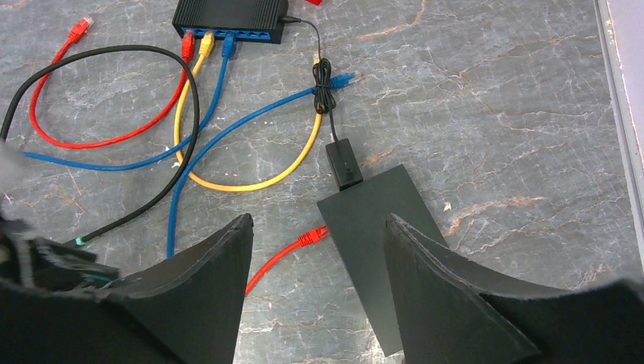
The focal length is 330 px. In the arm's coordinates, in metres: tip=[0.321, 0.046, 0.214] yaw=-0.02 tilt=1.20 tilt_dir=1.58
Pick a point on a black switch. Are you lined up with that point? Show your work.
Black switch: at (230, 16)
Where the gripper would land if lowered vertically: (336, 260)
Error right in the image ≈ -0.128 m
Error up in the image ≈ 0.301 m
Image right, in the arm's axes = (cos(yaw), sin(yaw)) = (cos(-0.02), sin(-0.02)) = (1.000, -0.020)
Image up, in the arm's axes = (-sin(yaw), cos(yaw)) = (0.020, 1.000)
Move = error right * image right + error up * image up = -0.128 * (1.000, -0.020) + 0.301 * (0.020, 1.000) = (-0.122, 0.304) m
Target = tip + move = (0.321, 0.046) + (-0.122, 0.304) = (0.199, 0.350) m
Distance to move = sqrt((-0.122)^2 + 0.304^2) = 0.328 m
Lined up (within 0.02 m)? 0.328 >= 0.02, so no
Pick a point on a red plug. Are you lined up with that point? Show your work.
Red plug: at (312, 237)
Where the gripper would land if lowered vertically: (336, 260)
Error right in the image ≈ -0.023 m
Error up in the image ≈ 0.023 m
Image right, in the arm's axes = (cos(yaw), sin(yaw)) = (cos(-0.02), sin(-0.02)) = (1.000, -0.020)
Image up, in the arm's axes = (-sin(yaw), cos(yaw)) = (0.020, 1.000)
Move = error right * image right + error up * image up = -0.023 * (1.000, -0.020) + 0.023 * (0.020, 1.000) = (-0.023, 0.023) m
Target = tip + move = (0.321, 0.046) + (-0.023, 0.023) = (0.298, 0.069) m
Distance to move = sqrt((-0.023)^2 + 0.023^2) = 0.033 m
Lined up (within 0.02 m)? 0.033 >= 0.02, so no
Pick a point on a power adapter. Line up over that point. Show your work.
Power adapter: at (344, 163)
Where the gripper would land if lowered vertically: (336, 260)
Error right in the image ≈ 0.012 m
Error up in the image ≈ 0.094 m
Image right, in the arm's axes = (cos(yaw), sin(yaw)) = (cos(-0.02), sin(-0.02)) = (1.000, -0.020)
Image up, in the arm's axes = (-sin(yaw), cos(yaw)) = (0.020, 1.000)
Move = error right * image right + error up * image up = 0.012 * (1.000, -0.020) + 0.094 * (0.020, 1.000) = (0.014, 0.094) m
Target = tip + move = (0.321, 0.046) + (0.014, 0.094) = (0.335, 0.140) m
Distance to move = sqrt(0.014^2 + 0.094^2) = 0.095 m
Lined up already (within 0.02 m)? 0.095 >= 0.02, so no
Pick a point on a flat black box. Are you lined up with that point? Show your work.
Flat black box: at (365, 220)
Where the gripper would land if lowered vertically: (336, 260)
Error right in the image ≈ 0.030 m
Error up in the image ≈ 0.037 m
Image right, in the arm's axes = (cos(yaw), sin(yaw)) = (cos(-0.02), sin(-0.02)) = (1.000, -0.020)
Image up, in the arm's axes = (-sin(yaw), cos(yaw)) = (0.020, 1.000)
Move = error right * image right + error up * image up = 0.030 * (1.000, -0.020) + 0.037 * (0.020, 1.000) = (0.031, 0.036) m
Target = tip + move = (0.321, 0.046) + (0.031, 0.036) = (0.352, 0.082) m
Distance to move = sqrt(0.031^2 + 0.036^2) = 0.048 m
Lined up (within 0.02 m)? 0.048 >= 0.02, so no
